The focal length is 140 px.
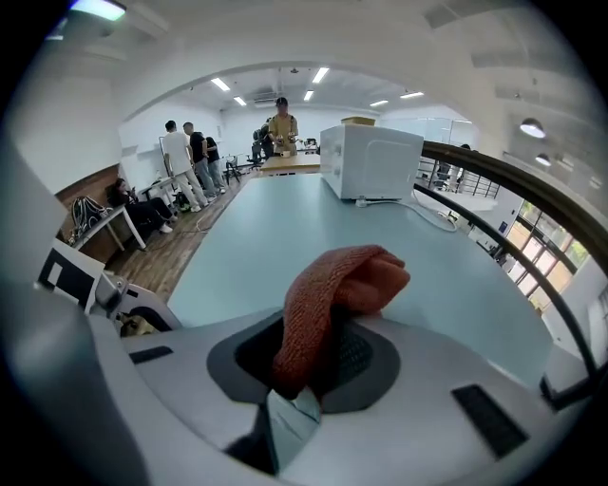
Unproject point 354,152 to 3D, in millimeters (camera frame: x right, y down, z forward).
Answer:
(147, -256, 386)

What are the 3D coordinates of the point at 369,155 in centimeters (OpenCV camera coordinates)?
(19.4, -25.4, 39.0)

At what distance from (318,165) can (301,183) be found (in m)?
0.684

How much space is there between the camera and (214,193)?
9.823 ft

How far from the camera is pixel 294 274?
0.830 ft

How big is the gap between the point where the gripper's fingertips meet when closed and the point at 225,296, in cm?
17.4

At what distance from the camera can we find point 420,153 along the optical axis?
37.9 cm

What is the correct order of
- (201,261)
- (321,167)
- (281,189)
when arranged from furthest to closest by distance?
(321,167) → (281,189) → (201,261)

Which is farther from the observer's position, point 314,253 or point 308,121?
point 308,121

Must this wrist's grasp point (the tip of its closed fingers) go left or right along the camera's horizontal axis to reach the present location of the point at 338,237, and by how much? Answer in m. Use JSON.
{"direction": "right", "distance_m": 0.084}

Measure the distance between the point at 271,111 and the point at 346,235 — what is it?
6.339 m

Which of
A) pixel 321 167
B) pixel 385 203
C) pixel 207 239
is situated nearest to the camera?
pixel 207 239

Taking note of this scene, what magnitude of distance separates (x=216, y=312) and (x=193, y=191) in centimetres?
335.2

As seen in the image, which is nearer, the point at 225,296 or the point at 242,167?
the point at 225,296

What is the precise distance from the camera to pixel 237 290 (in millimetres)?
224

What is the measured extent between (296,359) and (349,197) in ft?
1.588

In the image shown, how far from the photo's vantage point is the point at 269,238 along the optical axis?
0.341m

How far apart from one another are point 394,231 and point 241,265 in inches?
15.14

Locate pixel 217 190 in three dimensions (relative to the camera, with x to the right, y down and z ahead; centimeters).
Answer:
(-222.3, -115.9, 315.1)

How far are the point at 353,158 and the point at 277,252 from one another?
35.8 centimetres

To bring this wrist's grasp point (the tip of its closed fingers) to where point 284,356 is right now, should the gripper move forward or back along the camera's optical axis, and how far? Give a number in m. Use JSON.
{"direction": "back", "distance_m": 0.041}

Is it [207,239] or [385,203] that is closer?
[207,239]

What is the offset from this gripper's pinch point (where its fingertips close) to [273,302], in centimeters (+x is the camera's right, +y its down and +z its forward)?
(-4.5, 4.9, 10.2)

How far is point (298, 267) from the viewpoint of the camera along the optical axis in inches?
10.52

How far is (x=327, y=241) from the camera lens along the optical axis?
327 mm

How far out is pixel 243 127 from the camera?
4536 millimetres

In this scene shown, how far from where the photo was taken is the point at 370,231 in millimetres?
354
